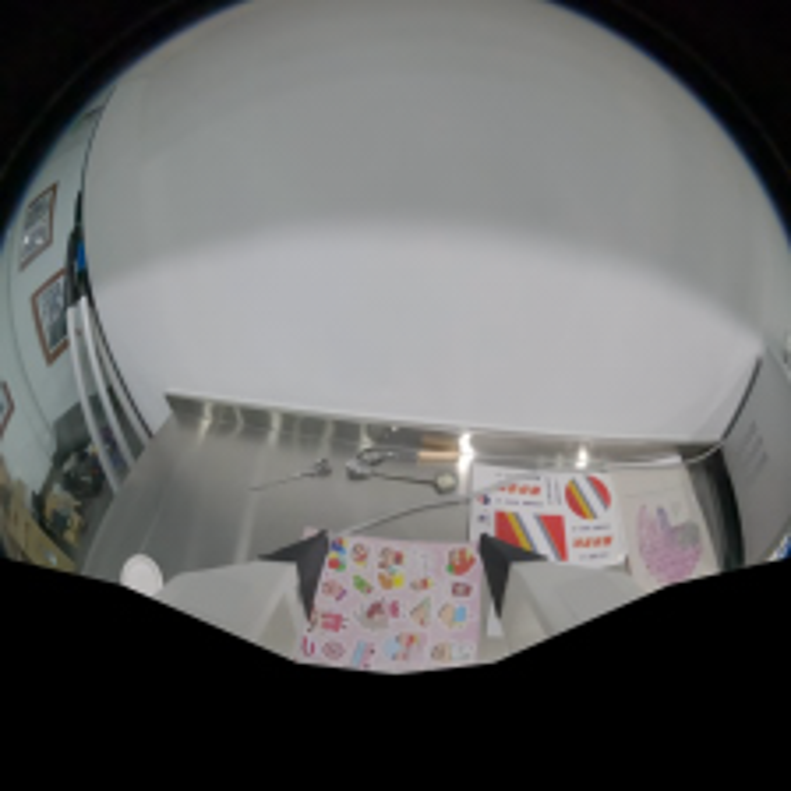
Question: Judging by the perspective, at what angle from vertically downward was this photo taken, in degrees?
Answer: 51 degrees

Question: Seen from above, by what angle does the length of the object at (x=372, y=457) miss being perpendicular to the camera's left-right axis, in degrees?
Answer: 90 degrees

